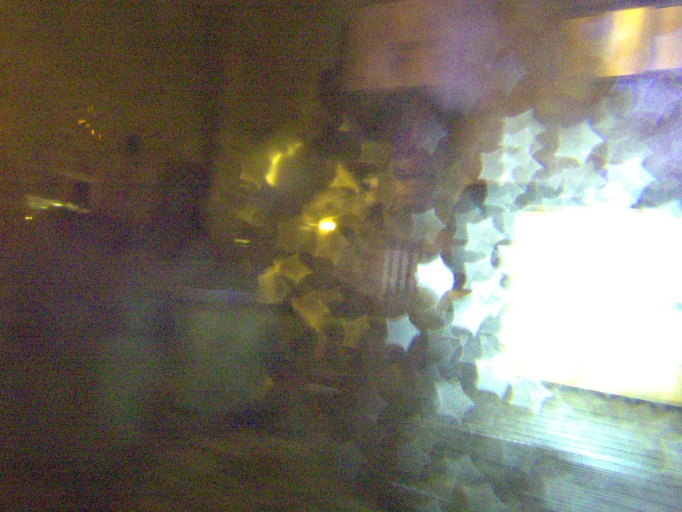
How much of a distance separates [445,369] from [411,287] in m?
6.52

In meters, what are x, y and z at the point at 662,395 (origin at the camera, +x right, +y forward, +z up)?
(4.89, 8.99, -2.07)

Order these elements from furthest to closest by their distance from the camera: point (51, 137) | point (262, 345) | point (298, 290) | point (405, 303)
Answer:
point (298, 290), point (51, 137), point (262, 345), point (405, 303)

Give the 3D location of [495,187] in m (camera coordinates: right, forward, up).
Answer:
(2.66, 10.19, 1.13)

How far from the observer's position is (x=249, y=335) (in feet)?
16.4

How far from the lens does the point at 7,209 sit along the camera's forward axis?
9897mm

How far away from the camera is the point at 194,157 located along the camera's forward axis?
14984mm

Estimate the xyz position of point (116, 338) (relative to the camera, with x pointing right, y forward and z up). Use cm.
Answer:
(-126, 309, -44)

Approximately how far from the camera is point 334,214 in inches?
961

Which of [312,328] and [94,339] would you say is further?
[312,328]

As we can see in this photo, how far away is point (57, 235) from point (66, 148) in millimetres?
4402

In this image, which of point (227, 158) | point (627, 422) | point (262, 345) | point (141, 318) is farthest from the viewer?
point (227, 158)

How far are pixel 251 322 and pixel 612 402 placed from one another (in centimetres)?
641

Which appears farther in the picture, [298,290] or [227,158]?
[227,158]

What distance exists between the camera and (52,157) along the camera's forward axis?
1156 centimetres

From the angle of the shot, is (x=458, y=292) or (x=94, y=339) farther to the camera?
(x=458, y=292)

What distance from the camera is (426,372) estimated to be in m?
9.11

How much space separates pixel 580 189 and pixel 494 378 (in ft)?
10.7

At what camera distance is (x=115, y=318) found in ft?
10.0

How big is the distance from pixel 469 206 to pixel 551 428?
4.64 metres

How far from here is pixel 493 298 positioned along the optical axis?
9.92 m

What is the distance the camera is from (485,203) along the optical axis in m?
10.2

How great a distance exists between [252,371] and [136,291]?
1.92 metres
